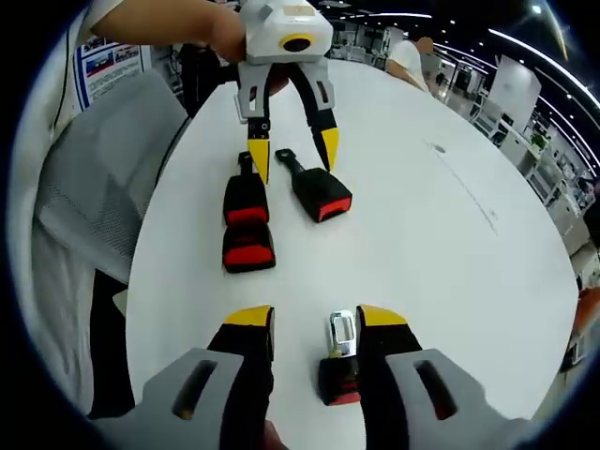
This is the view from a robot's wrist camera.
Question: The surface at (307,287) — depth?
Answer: I'd estimate 19.2 cm.

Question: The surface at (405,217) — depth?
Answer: I'd estimate 26.0 cm.

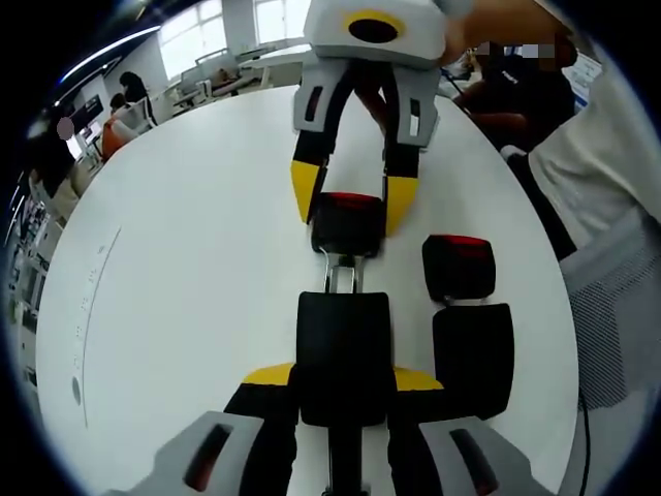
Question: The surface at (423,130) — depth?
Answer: I'd estimate 11.9 cm.

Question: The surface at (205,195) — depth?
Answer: I'd estimate 19.7 cm.

